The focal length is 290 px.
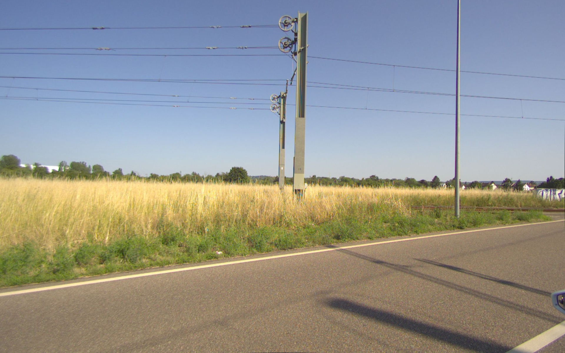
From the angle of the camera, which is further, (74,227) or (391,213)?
(391,213)

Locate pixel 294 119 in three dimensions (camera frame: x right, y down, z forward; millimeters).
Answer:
(353, -2051, 10474)

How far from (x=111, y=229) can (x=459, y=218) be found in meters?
9.79

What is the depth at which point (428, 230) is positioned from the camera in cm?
835

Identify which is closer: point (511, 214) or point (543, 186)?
point (511, 214)

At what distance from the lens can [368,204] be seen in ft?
32.9

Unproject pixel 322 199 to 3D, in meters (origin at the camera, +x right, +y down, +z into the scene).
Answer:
(1.26, 0.65, 9.56)

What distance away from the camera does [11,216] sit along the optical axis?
604cm

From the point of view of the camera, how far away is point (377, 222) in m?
8.57

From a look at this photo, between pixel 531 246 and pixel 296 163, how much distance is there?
6.74 m

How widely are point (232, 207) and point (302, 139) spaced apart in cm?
399

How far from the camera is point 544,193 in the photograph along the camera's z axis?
68.8 feet

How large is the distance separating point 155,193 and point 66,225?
10.1 ft

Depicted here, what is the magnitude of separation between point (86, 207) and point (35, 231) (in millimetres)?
1506

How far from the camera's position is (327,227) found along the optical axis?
7.15 meters

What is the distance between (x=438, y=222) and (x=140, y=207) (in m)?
8.63

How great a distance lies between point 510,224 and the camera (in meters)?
9.88

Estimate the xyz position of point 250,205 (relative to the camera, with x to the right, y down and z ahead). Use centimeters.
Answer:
(-98, 74, 826)

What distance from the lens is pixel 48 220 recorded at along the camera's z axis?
564 centimetres

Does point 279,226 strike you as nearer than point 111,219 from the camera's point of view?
No

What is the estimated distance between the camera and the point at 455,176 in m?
10.5

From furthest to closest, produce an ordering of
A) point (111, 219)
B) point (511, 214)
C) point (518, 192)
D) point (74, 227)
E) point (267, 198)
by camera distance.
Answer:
1. point (518, 192)
2. point (511, 214)
3. point (267, 198)
4. point (111, 219)
5. point (74, 227)

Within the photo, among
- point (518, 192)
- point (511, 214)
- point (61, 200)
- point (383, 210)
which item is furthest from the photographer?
point (518, 192)
